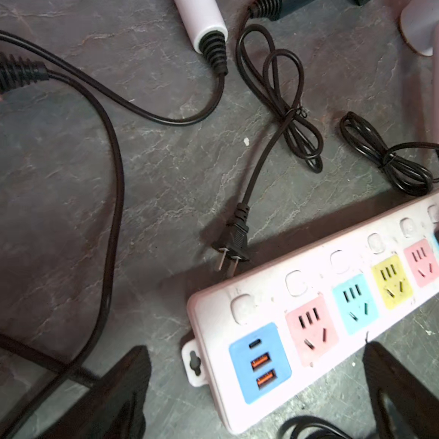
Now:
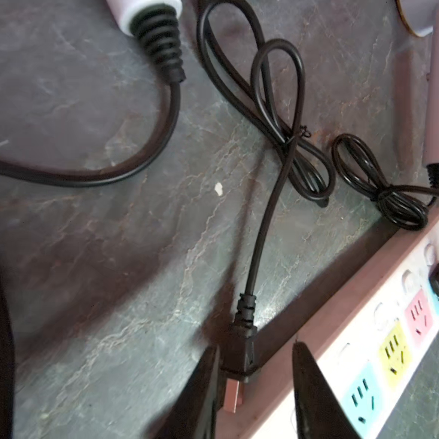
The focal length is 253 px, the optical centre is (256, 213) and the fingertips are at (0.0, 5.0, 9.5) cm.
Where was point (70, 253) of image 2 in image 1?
[156, 159]
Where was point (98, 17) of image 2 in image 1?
[184, 45]
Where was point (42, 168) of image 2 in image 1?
[148, 114]
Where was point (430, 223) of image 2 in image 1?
[435, 190]
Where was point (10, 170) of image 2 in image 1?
[134, 108]
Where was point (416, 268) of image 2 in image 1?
[418, 220]
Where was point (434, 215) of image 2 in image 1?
out of view
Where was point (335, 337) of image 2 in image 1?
[326, 241]
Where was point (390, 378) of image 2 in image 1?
[386, 297]
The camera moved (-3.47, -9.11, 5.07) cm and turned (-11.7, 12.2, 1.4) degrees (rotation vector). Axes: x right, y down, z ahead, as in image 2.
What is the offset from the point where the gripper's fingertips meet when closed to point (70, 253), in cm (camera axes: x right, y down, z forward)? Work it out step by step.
In image 1: (156, 159)
Lens distortion: small
Without the rotation = (156, 159) rotated by (11.7, -12.2, -1.4) degrees = (74, 94)
Parallax in y = 94 − 253 = -159 px
Pixels from centre = 94 − 213 = -119 px
Depth = (focal length × move down − pixels from centre × move ahead) / parallax = (253 × (-9.11) − (-119) × 5.07) / (-159) = (-2304.83 − (-603.33)) / (-159) = -1701.5 / (-159) = 10.7 cm
Right of the camera = (x − centre x) × depth / focal length = (70 − 256) × 10.7 / 253 = -7.9 cm
Down from the camera = (y − centre y) × depth / focal length = (253 − 213) × 10.7 / 253 = 1.7 cm
From the fingertips = (right, down, depth) − fingertips = (-7.9, 1.7, 10.7) − (0.0, 5.0, 9.5) = (-7.9, -3.3, 1.2) cm
Would the fingertips close on that exact spot? no
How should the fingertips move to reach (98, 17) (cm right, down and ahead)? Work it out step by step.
In image 1: (184, 45)
Lens distortion: small, but non-square pixels can throw off triangulation
Estimated depth ≈ 12.7 cm
Right of the camera ≈ -8.0 cm
Down from the camera ≈ -9.3 cm
From the fingertips = (right, down, depth) − fingertips = (-8.0, -9.3, 12.7) − (0.0, 5.0, 9.5) = (-8.0, -14.3, 3.2) cm
Would the fingertips close on that exact spot? no
